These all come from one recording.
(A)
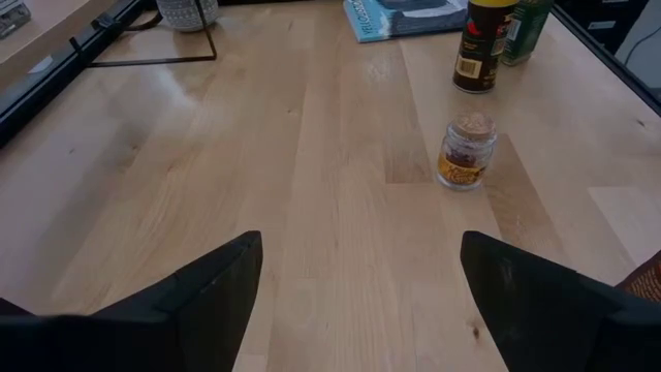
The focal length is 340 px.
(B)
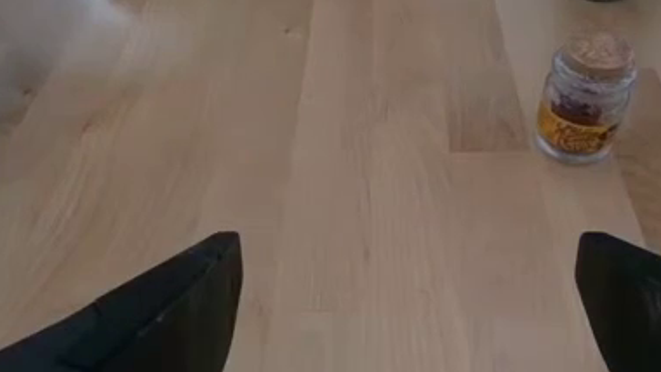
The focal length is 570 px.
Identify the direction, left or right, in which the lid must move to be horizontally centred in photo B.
left
